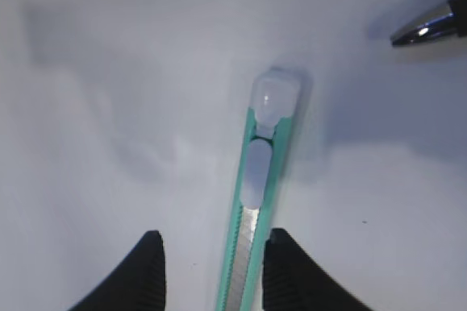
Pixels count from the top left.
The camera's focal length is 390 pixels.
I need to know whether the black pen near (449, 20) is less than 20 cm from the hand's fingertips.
Yes
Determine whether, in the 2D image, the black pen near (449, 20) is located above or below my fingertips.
Above
